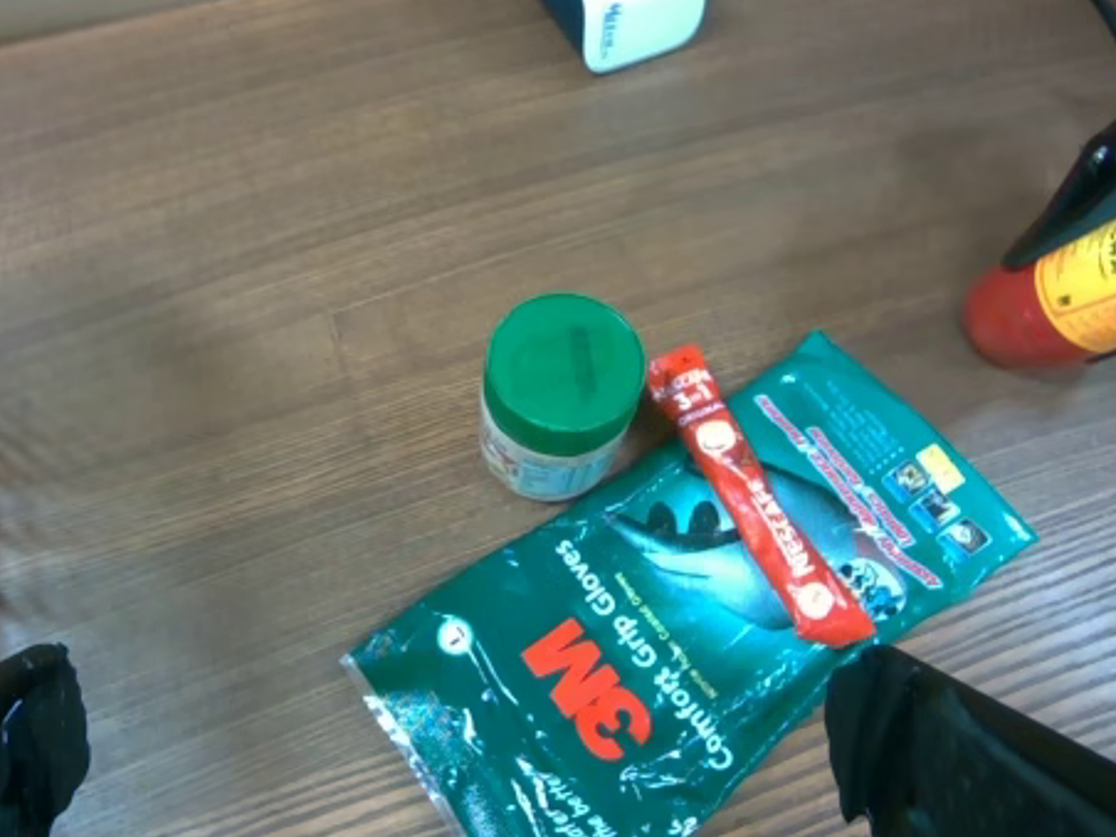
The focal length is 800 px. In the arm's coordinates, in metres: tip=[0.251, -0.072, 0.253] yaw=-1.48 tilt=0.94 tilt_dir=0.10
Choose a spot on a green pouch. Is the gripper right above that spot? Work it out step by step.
Green pouch: at (596, 677)
Spot straight below the gripper: (470, 780)
Error right in the image ≈ 0.053 m
Error up in the image ≈ 0.039 m
Image right, in the arm's axes = (cos(yaw), sin(yaw)) = (cos(-1.48), sin(-1.48)) = (0.091, -0.996)
Image up, in the arm's axes = (-sin(yaw), cos(yaw)) = (0.996, 0.091)
Move = error right × image right + error up × image up = 0.053 × (0.091, -0.996) + 0.039 × (0.996, 0.091) = (0.044, -0.049) m
New position = tip + move = (0.251, -0.072) + (0.044, -0.049) = (0.295, -0.121) m
Distance to move = √(0.044² + (-0.049)²) = 0.066 m
Lined up (within 0.02 m)? 0.066 ≥ 0.02, so no
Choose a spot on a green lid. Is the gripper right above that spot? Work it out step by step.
Green lid: at (561, 374)
Spot straight below the gripper: (470, 780)
Error right in the image ≈ 0.036 m
Error up in the image ≈ 0.146 m
Image right, in the arm's axes = (cos(yaw), sin(yaw)) = (cos(-1.48), sin(-1.48)) = (0.091, -0.996)
Image up, in the arm's axes = (-sin(yaw), cos(yaw)) = (0.996, 0.091)
Move = error right × image right + error up × image up = 0.036 × (0.091, -0.996) + 0.146 × (0.996, 0.091) = (0.149, -0.023) m
New position = tip + move = (0.251, -0.072) + (0.149, -0.023) = (0.400, -0.095) m
Distance to move = √(0.149² + (-0.023)²) = 0.151 m
Lined up (within 0.02 m)? 0.151 ≥ 0.02, so no
